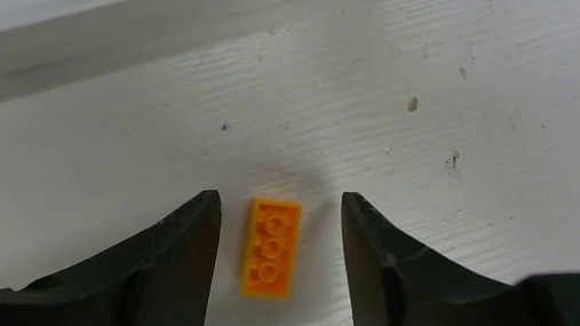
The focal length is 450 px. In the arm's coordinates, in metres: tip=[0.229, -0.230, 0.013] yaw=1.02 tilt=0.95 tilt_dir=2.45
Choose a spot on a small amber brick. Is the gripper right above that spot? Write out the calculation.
Small amber brick: pixel (270, 254)
Spot straight below the gripper: (285, 201)
Offset right in the image ≈ -0.006 m
Offset up in the image ≈ -0.018 m
Image right, in the arm's axes = (cos(yaw), sin(yaw)) = (cos(1.02), sin(1.02)) = (0.523, 0.852)
Image up, in the arm's axes = (-sin(yaw), cos(yaw)) = (-0.852, 0.523)
Move = offset right × image right + offset up × image up = -0.006 × (0.523, 0.852) + (-0.018) × (-0.852, 0.523) = (0.012, -0.015) m
Target = tip + move = (0.229, -0.230) + (0.012, -0.015) = (0.241, -0.245) m
Distance to move = √(0.012² + (-0.015)²) = 0.019 m
Lined up (within 0.02 m)? 0.019 < 0.02, so yes
